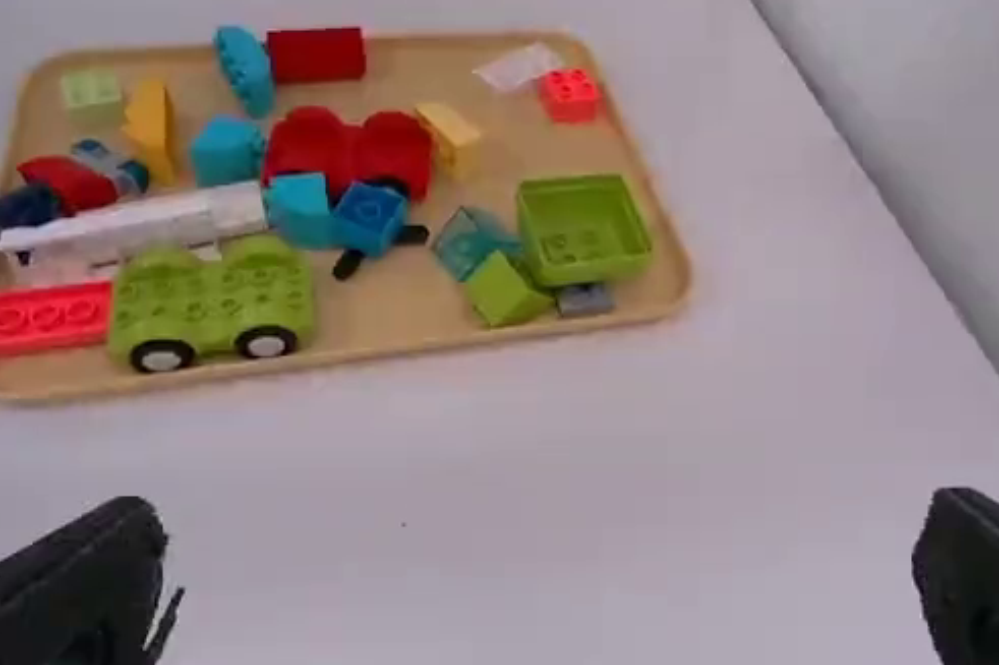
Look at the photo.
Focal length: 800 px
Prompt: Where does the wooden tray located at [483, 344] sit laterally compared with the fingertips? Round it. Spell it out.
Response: left three centimetres

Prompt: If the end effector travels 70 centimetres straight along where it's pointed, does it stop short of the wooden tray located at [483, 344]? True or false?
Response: false

